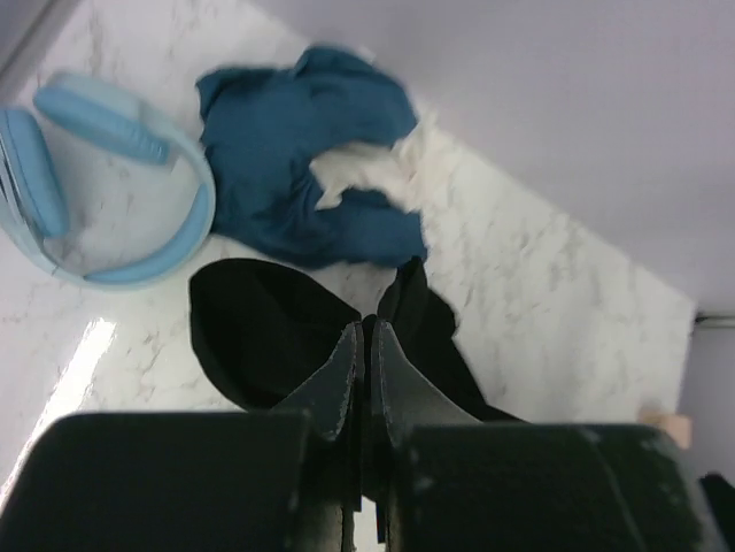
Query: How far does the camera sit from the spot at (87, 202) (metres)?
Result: 0.471
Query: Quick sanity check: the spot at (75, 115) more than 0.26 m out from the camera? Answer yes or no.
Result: Yes
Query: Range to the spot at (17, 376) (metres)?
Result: 0.433
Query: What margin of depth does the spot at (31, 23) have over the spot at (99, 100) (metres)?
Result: 0.082
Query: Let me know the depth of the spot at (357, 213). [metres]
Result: 0.566
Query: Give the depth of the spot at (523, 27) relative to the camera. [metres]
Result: 0.460
